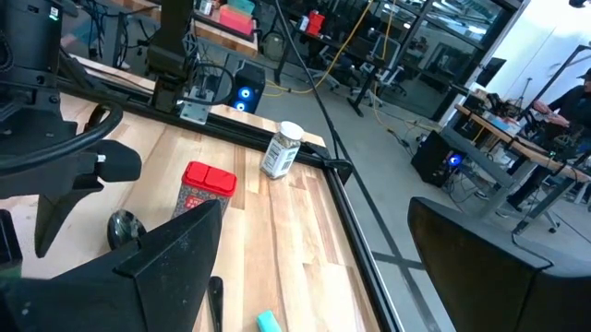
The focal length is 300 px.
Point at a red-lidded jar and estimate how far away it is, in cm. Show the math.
Position in the image: (208, 183)
Edges: (180, 188), (228, 200)
Span in pixels = √((228 - 180)² + (200 - 188)²) = 49 px
Actual span ≈ 5.9 cm
Depth = focal length · actual span / span in pixels = 300 · 5.9 / 49 = 36.1 cm
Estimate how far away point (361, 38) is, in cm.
417.0
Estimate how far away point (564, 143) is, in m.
2.688
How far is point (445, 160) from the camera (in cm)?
327.1
